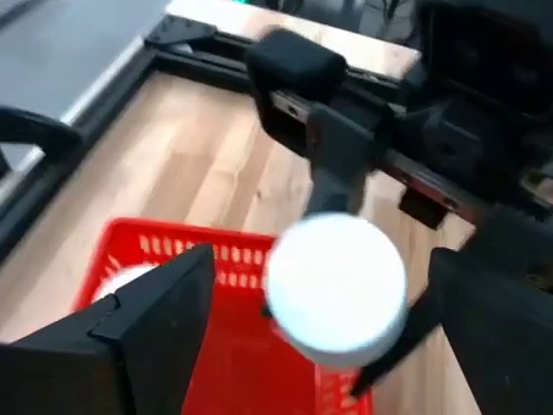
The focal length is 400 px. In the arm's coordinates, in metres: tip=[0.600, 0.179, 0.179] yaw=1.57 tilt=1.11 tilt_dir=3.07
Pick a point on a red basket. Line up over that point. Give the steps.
Red basket: at (253, 377)
Going straight down, the gripper lands at: (328, 267)
Offset right in the picture ≈ -0.012 m
Offset up in the picture ≈ 0.023 m (measured in the arm's xy plane; from this camera angle, the point appears below the landing spot)
Picture right, in the arm's axes = (cos(yaw), sin(yaw)) = (cos(1.57), sin(1.57)) = (0.001, 1.000)
Picture up, in the arm's axes = (-sin(yaw), cos(yaw)) = (-1.000, 0.001)
Move = offset right × picture right + offset up × picture up = -0.012 × (0.001, 1.000) + 0.023 × (-1.000, 0.001) = (-0.023, -0.012) m
Goal = tip + move = (0.600, 0.179) + (-0.023, -0.012) = (0.577, 0.167) m
Distance to move = √((-0.023)² + (-0.012)²) = 0.026 m
Lined up before the move (within 0.02 m)? 0.026 ≥ 0.02, so no
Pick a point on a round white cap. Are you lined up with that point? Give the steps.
Round white cap: at (336, 274)
Going straight down, the gripper lands at: (328, 267)
Offset right in the picture ≈ 0.001 m
Offset up in the picture ≈ -0.006 m
Picture right, in the arm's axes = (cos(yaw), sin(yaw)) = (cos(1.57), sin(1.57)) = (0.001, 1.000)
Picture up, in the arm's axes = (-sin(yaw), cos(yaw)) = (-1.000, 0.001)
Move = offset right × picture right + offset up × picture up = 0.001 × (0.001, 1.000) + (-0.006) × (-1.000, 0.001) = (0.006, 0.001) m
Goal = tip + move = (0.600, 0.179) + (0.006, 0.001) = (0.606, 0.180) m
Distance to move = √(0.006² + 0.001²) = 0.006 m
Lined up (within 0.02 m)? 0.006 < 0.02, so yes
